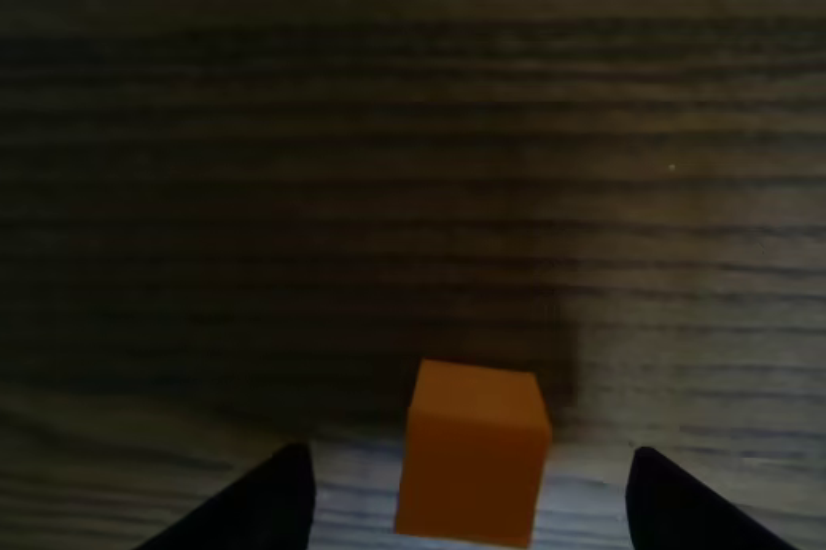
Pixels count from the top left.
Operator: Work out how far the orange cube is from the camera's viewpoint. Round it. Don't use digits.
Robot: nine centimetres
